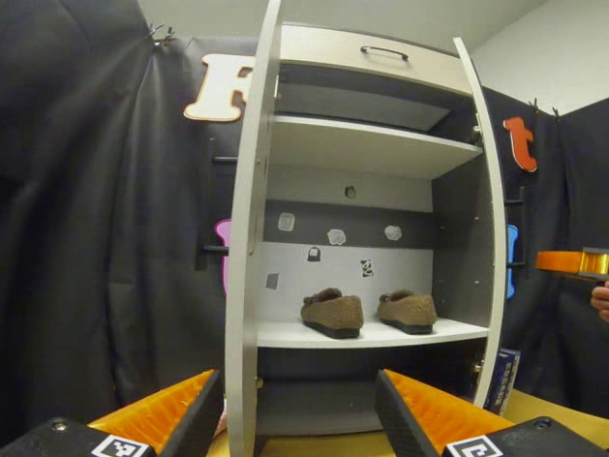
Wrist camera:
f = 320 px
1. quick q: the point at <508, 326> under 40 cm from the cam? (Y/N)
N
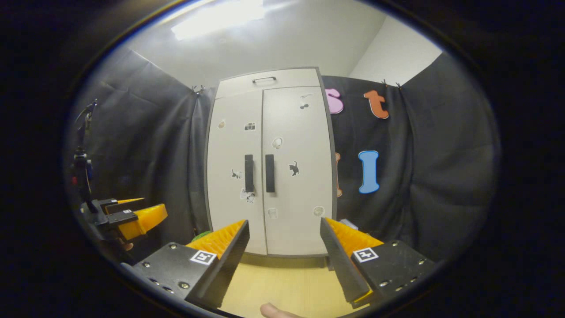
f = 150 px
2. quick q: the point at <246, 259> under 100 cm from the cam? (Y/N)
Y
